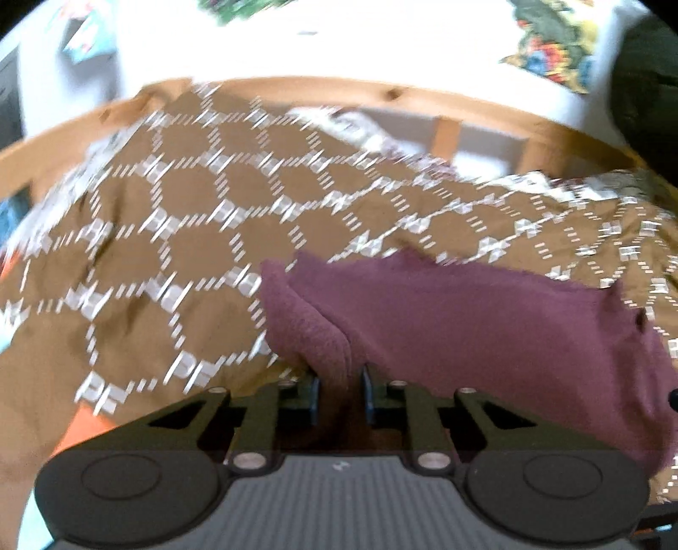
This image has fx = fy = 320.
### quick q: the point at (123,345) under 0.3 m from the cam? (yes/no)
Yes.

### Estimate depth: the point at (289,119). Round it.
Its depth is about 0.40 m.

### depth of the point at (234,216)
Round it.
That's 0.31 m.

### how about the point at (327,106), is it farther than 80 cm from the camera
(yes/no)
No.

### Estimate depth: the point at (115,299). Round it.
0.19 m or so.

